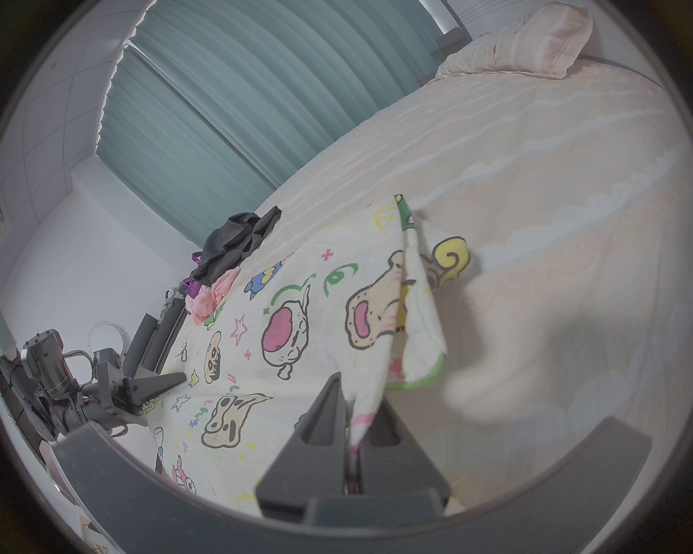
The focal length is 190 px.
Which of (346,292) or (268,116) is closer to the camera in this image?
(346,292)

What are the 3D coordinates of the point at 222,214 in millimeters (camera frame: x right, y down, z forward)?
(-1378, -700, 1799)

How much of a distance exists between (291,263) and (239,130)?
176.4 centimetres

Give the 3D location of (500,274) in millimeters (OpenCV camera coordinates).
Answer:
(73, -1, 73)

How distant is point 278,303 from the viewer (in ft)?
0.360

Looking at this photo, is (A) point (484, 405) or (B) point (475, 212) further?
(B) point (475, 212)

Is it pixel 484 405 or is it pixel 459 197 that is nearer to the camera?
pixel 484 405

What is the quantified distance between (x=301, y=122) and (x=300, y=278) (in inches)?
61.87

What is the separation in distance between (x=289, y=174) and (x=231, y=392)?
5.608 feet

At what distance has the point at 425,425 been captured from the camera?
57mm

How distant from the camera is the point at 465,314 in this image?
0.246ft

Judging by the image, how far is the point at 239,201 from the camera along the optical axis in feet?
5.492

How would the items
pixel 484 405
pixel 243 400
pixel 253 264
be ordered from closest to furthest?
pixel 484 405
pixel 243 400
pixel 253 264

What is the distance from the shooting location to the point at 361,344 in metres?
0.070

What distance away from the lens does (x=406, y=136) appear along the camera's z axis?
0.251 m

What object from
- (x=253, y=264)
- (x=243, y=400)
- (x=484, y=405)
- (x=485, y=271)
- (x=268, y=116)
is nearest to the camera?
(x=484, y=405)

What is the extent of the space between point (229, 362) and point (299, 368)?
0.232 feet

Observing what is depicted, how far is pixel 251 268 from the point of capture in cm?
33.9

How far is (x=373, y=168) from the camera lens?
0.245 meters

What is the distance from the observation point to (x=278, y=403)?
0.087m

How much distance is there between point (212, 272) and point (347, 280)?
48.8cm

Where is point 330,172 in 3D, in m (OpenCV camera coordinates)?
(-0.038, -0.247, 0.403)

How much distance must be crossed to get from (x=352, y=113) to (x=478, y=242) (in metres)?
1.512
